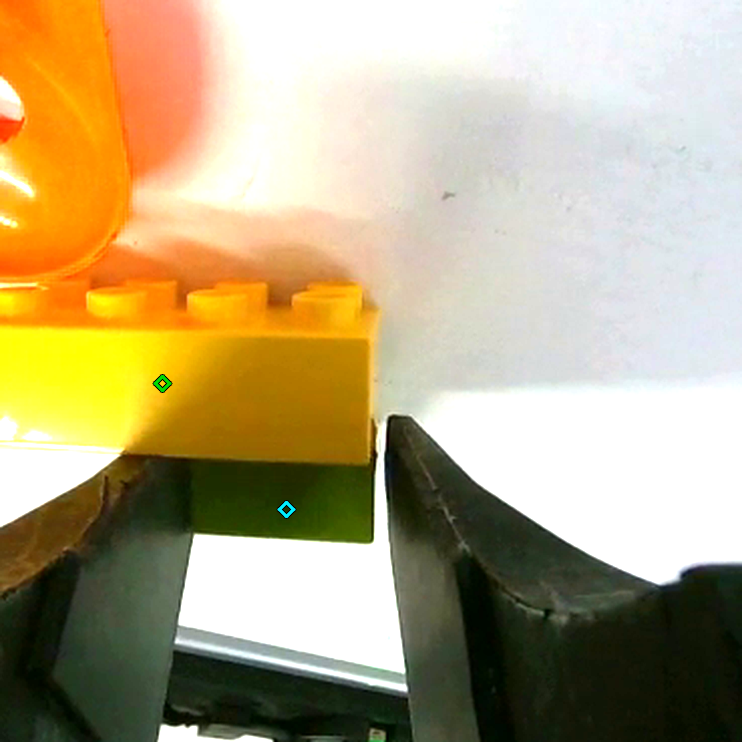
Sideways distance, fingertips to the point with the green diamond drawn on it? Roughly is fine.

left 18 mm

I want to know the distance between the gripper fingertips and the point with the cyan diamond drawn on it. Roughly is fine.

approximately 17 mm

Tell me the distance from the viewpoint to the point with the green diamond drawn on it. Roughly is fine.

approximately 119 mm

